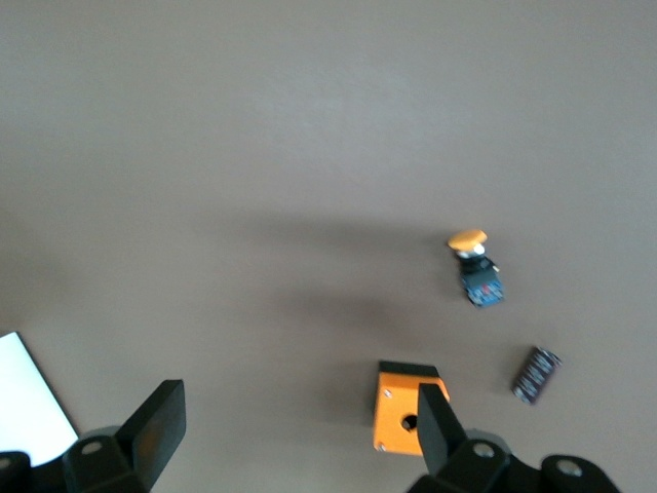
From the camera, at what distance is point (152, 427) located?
0.400ft

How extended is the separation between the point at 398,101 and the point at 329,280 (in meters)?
0.213

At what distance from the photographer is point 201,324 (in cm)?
48.7

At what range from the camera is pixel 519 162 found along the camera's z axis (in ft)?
1.398

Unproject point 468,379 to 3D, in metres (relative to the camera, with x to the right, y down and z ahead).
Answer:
(0.167, 0.160, 0.481)

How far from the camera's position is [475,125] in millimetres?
421

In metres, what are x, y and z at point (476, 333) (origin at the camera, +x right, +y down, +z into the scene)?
(0.172, 0.101, 0.468)

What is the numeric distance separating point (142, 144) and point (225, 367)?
11.16 inches

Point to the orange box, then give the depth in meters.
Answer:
(408, 421), 0.435 meters

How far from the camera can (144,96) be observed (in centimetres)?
43.6

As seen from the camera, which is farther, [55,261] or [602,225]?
[55,261]

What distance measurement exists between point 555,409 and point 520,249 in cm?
20.9

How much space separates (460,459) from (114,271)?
1.578ft

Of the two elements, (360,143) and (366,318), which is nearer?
(360,143)

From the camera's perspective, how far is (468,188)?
0.435m

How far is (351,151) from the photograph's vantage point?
435 mm

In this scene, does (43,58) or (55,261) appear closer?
(43,58)

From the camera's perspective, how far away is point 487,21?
40.0 centimetres
